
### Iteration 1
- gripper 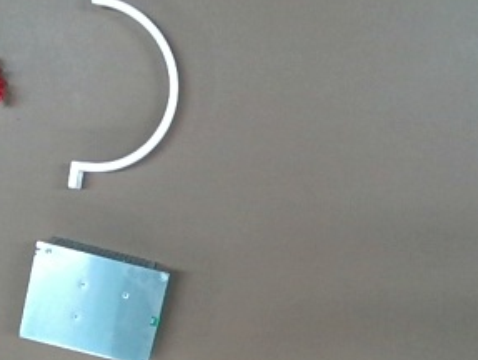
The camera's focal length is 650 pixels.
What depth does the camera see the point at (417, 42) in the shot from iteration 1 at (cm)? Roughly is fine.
64

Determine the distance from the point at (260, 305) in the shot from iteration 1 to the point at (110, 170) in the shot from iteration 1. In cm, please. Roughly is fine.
20


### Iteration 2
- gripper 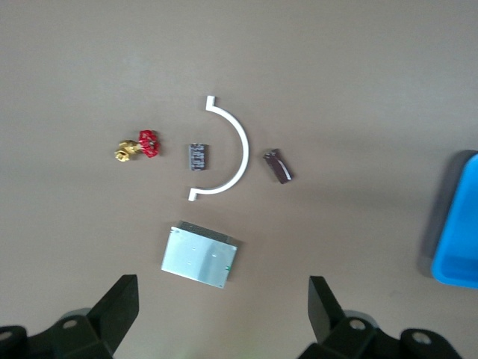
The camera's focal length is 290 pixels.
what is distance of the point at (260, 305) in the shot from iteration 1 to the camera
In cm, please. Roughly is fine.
65

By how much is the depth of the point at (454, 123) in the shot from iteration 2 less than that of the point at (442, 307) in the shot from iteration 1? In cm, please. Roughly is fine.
15

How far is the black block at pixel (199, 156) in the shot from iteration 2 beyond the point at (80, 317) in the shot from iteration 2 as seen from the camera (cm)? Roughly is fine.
42

